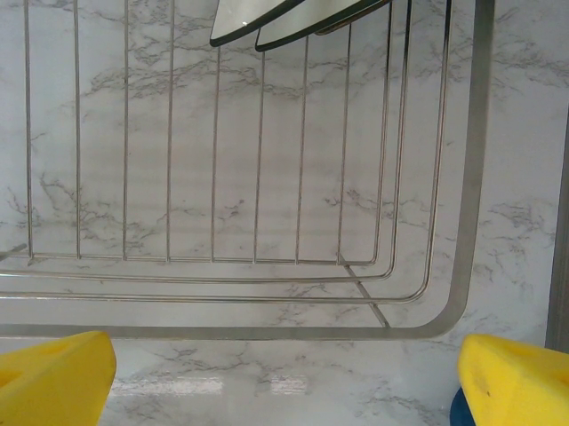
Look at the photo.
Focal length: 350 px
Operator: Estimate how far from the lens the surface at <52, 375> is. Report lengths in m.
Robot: 0.07 meters
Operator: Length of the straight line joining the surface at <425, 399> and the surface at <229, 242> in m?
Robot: 0.22 meters
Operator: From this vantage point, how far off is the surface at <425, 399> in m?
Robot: 0.30 meters
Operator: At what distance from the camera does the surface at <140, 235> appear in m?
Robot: 0.26 meters
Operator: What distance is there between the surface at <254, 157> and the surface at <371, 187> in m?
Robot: 0.09 meters
